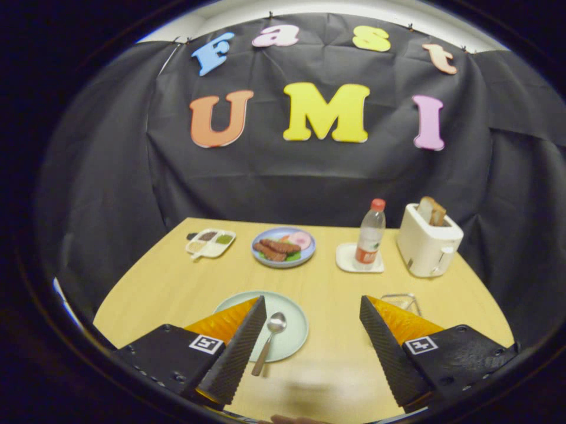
Prompt: Estimate how far from the lens the light wooden table @ (323, 282) is. Give it in cm. No need to be exact.
Response: 45

Prompt: How far away from the viewer does the pale green plate @ (293, 330) sit (cm)? No need to be exact.
Response: 31

Prompt: From the viewpoint of this shot, is the spoon @ (270, 342) under 21cm away?
Response: No.

Prompt: Could you estimate how far the point at (230, 218) is from the camera (cm)? No need to be exact.
Response: 92

Prompt: What's the camera's distance to the point at (365, 81) (cm)? No need to be exact.
Response: 56

Prompt: Which lies at a shorter distance from the camera: the point at (276, 146) or the point at (363, 261)?
Response: point at (363, 261)

Prompt: Can you estimate how far the light wooden table @ (323, 282) is from the pale green plate @ (293, 330) (cm)? No need to be exact.
Response: 18

